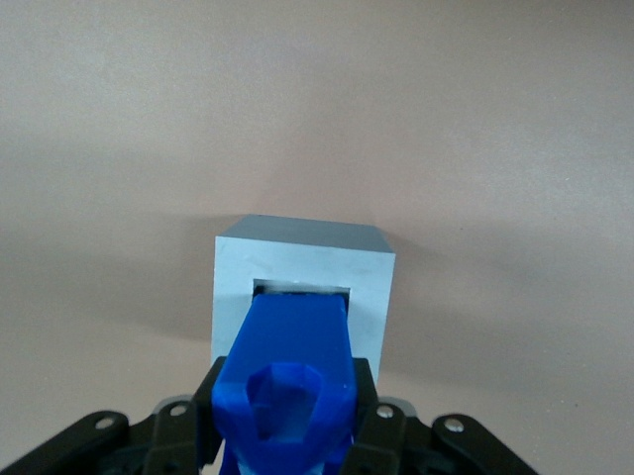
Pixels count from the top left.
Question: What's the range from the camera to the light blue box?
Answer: 18.8 centimeters

